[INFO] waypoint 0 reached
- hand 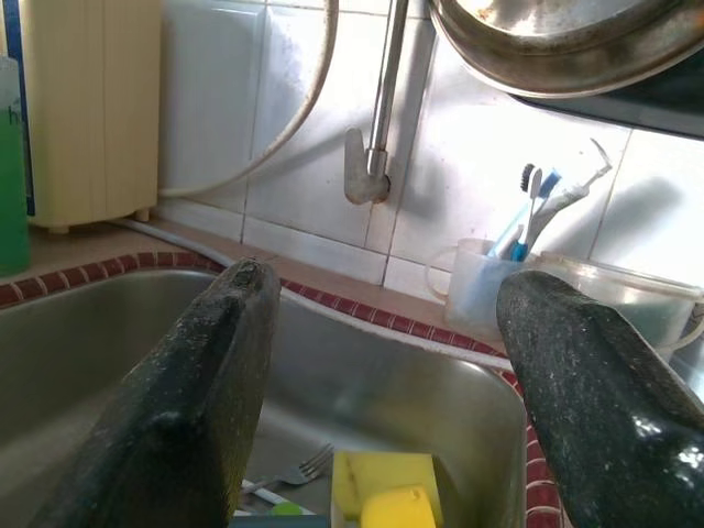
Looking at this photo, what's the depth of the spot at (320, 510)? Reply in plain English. The camera depth at the spot at (320, 510) is 383 mm.
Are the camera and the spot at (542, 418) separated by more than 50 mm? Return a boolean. true
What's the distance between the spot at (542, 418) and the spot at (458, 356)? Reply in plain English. Between the spot at (542, 418) and the spot at (458, 356), the distance is 308 mm.
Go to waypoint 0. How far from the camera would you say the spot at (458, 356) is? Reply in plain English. The depth of the spot at (458, 356) is 377 mm.
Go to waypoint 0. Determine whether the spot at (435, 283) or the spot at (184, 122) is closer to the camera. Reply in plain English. For the spot at (435, 283) versus the spot at (184, 122), closer to the camera is the spot at (435, 283).
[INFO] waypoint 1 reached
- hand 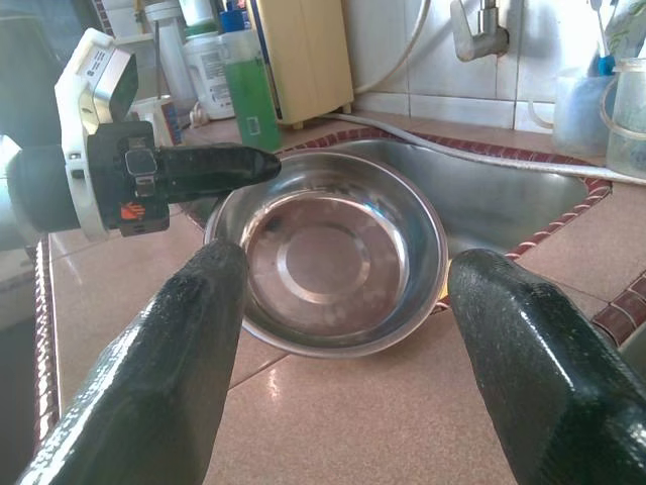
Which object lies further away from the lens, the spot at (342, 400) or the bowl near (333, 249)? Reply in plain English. Of the pair the spot at (342, 400) and the bowl near (333, 249), the one farther out is the bowl near (333, 249).
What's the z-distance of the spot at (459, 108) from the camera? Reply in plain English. The image puts the spot at (459, 108) at a depth of 591 mm.
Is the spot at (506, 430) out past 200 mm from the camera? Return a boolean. false
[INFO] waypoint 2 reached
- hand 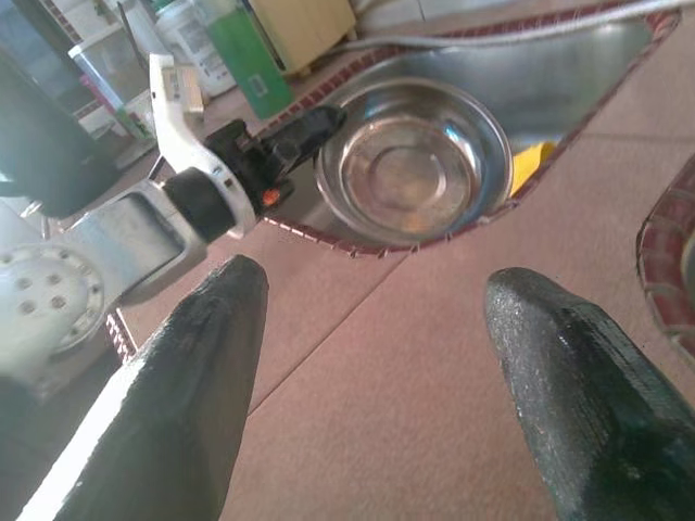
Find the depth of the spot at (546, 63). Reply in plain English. The estimated depth of the spot at (546, 63) from the camera is 440 mm.
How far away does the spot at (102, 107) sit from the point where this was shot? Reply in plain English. The spot at (102, 107) sits 945 mm from the camera.
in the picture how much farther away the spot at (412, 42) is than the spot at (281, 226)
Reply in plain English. The spot at (412, 42) is more remote from the camera than the spot at (281, 226) by 213 mm.
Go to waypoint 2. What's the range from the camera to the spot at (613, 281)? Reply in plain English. The camera depth at the spot at (613, 281) is 181 mm.
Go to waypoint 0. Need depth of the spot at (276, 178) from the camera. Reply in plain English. Along the camera's viewing axis, the spot at (276, 178) is 520 mm out.
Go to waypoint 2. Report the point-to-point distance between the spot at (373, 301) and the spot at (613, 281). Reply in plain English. The spot at (613, 281) lies at a distance from the spot at (373, 301) of about 114 mm.
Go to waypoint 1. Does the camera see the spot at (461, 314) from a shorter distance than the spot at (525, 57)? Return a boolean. true
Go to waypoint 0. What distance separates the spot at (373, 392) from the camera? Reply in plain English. The spot at (373, 392) lies at roughly 426 mm from the camera.
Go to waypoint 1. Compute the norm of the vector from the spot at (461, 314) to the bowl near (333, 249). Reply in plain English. Straight-line distance, the spot at (461, 314) to the bowl near (333, 249): 174 mm.
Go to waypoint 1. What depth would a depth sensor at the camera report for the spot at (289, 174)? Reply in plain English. In camera coordinates, the spot at (289, 174) has a depth of 268 mm.
